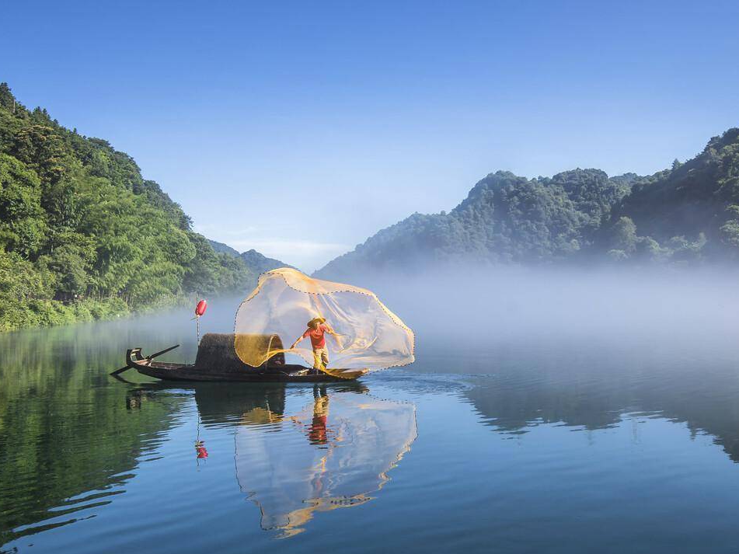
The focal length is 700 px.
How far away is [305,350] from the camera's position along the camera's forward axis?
1062 inches

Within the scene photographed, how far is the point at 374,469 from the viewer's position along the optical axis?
1386 centimetres

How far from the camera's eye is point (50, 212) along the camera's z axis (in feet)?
260

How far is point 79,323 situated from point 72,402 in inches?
2257

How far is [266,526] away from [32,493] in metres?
4.75

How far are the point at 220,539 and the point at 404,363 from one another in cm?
1656

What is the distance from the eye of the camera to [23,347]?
4314 cm

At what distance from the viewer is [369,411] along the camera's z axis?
20763 millimetres

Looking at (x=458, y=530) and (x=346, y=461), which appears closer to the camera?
(x=458, y=530)

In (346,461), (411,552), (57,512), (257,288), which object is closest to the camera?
(411,552)

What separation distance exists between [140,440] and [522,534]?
10.3 m

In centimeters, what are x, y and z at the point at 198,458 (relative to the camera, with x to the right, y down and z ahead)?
(-368, 391, 1515)

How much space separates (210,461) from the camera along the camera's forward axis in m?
14.8

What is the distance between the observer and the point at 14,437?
17.4 metres

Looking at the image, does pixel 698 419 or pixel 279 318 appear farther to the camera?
pixel 279 318

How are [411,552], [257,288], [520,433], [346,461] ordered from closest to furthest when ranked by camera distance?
1. [411,552]
2. [346,461]
3. [520,433]
4. [257,288]

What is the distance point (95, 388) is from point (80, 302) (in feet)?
194

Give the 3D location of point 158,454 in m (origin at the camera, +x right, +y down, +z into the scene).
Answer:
(-4.68, 3.93, 15.61)

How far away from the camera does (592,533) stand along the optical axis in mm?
10206

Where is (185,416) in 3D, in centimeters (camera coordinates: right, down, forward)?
(-532, 405, 2033)

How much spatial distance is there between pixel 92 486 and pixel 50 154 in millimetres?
77302

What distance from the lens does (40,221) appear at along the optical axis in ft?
231
